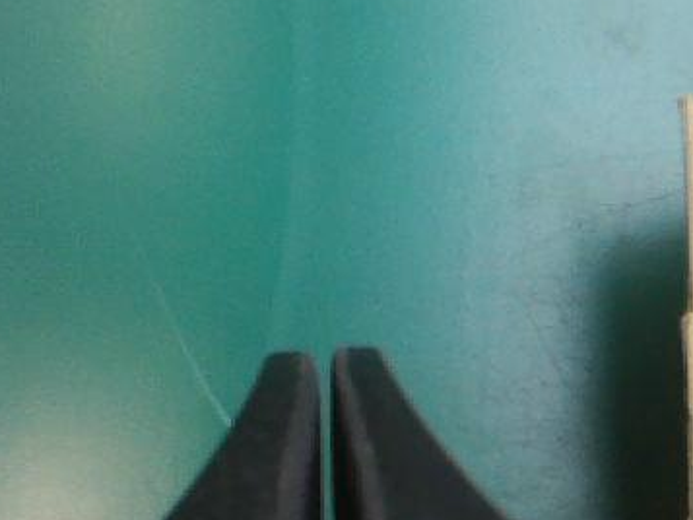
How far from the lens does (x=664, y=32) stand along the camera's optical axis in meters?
0.374

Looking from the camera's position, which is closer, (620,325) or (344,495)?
(344,495)

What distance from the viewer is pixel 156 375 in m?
0.365

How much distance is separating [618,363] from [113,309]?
188mm

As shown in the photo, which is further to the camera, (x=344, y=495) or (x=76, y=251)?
(x=76, y=251)

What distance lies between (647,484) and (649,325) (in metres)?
0.054

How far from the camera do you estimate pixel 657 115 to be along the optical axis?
1.204 ft

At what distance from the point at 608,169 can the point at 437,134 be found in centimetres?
6.5

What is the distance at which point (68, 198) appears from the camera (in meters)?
0.384

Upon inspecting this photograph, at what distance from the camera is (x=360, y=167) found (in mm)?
374

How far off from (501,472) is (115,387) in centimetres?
14.4

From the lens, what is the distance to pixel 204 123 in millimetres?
385

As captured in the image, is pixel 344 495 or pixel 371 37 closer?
pixel 344 495

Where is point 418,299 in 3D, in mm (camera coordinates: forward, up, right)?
(361, -15, 27)

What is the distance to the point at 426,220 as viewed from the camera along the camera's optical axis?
367 mm

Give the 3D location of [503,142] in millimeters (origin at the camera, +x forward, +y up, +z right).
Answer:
(371, 46, 61)

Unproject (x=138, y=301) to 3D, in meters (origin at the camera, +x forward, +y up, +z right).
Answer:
(0.372, -0.016, -0.080)

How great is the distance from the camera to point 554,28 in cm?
37.8

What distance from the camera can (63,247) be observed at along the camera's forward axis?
0.379 meters

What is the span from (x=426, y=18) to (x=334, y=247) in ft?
0.335

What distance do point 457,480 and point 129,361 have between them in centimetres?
29.4
